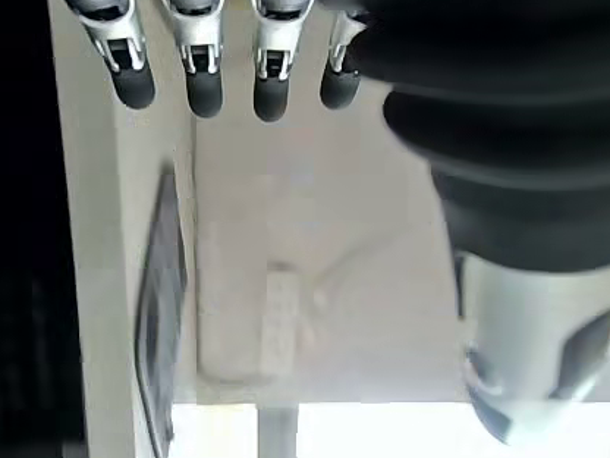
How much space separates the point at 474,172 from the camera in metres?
0.066

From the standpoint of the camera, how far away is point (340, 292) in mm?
934

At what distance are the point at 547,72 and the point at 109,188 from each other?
12.27 inches

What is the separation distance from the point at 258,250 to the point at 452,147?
0.825 m

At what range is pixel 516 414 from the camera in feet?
0.308

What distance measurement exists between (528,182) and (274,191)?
31.64 inches

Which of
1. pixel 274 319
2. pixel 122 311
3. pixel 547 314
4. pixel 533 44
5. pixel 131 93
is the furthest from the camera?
pixel 274 319

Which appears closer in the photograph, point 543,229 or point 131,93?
point 543,229

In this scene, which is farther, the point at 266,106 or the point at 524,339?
the point at 266,106

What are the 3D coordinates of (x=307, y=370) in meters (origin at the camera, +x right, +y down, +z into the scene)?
(0.001, 0.298, 0.969)

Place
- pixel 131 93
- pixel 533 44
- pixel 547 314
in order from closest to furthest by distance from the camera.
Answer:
1. pixel 533 44
2. pixel 547 314
3. pixel 131 93

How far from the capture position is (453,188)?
0.073m

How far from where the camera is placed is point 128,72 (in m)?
0.151

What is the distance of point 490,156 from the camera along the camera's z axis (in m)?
0.063

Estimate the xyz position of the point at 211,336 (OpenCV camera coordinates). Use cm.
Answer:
(-19.1, 21.8, 91.4)

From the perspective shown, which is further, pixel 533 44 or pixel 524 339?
pixel 524 339

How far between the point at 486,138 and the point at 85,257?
12.59 inches

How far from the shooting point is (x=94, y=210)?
1.039ft

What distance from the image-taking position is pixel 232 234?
0.866 metres

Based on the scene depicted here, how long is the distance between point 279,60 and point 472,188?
0.354 ft

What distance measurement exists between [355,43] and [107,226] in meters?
0.294

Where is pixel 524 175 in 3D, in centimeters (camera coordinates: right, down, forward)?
(2.9, -0.7, 6.2)

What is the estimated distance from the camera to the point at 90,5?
101 millimetres
